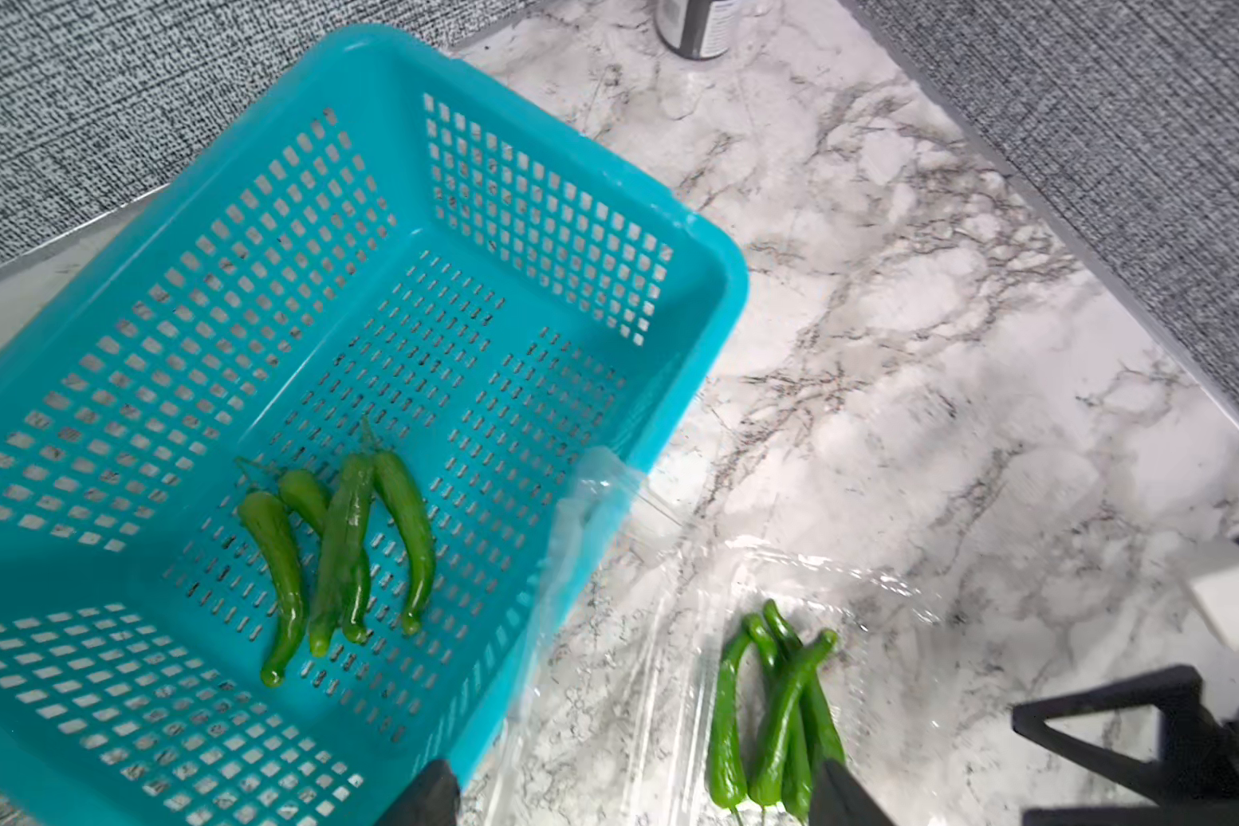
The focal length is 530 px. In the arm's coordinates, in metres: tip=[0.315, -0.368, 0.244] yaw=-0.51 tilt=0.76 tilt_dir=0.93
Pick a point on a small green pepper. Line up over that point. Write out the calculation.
Small green pepper: at (393, 478)
Going straight down, the gripper lands at: (570, 687)
Gap right in the picture ≈ -0.106 m
Gap up in the picture ≈ 0.109 m
Picture right, in the arm's axes = (cos(yaw), sin(yaw)) = (cos(-0.51), sin(-0.51)) = (0.873, -0.488)
Picture up, in the arm's axes = (-sin(yaw), cos(yaw)) = (0.488, 0.873)
Move = gap right × picture right + gap up × picture up = -0.106 × (0.873, -0.488) + 0.109 × (0.488, 0.873) = (-0.039, 0.147) m
Goal = tip + move = (0.315, -0.368) + (-0.039, 0.147) = (0.276, -0.221) m
Length of the move = √((-0.039)² + 0.147²) = 0.152 m
Already lined up (within 0.02 m)? 0.152 ≥ 0.02, so no
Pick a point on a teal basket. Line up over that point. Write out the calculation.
Teal basket: at (404, 259)
Going straight down, the gripper lands at: (570, 687)
Gap right in the picture ≈ -0.120 m
Gap up in the picture ≈ 0.262 m
Picture right, in the arm's axes = (cos(yaw), sin(yaw)) = (cos(-0.51), sin(-0.51)) = (0.873, -0.488)
Picture up, in the arm's axes = (-sin(yaw), cos(yaw)) = (0.488, 0.873)
Move = gap right × picture right + gap up × picture up = -0.120 × (0.873, -0.488) + 0.262 × (0.488, 0.873) = (0.023, 0.287) m
Goal = tip + move = (0.315, -0.368) + (0.023, 0.287) = (0.338, -0.081) m
Length of the move = √(0.023² + 0.287²) = 0.288 m
Already lined up (within 0.02 m)? 0.288 ≥ 0.02, so no
